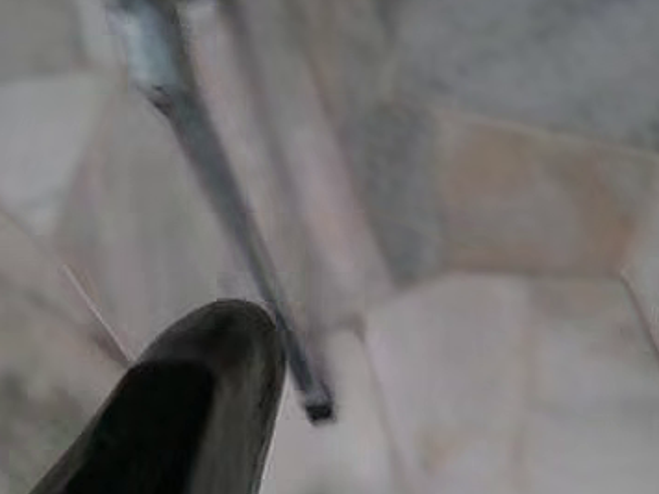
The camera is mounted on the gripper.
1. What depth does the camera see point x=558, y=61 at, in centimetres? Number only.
67.3
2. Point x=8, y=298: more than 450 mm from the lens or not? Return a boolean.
True
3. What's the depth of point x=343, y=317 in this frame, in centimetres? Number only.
65.4
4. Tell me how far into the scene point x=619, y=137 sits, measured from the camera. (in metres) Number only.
0.657
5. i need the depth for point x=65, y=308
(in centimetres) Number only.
68.3
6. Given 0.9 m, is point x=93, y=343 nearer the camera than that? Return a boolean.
True
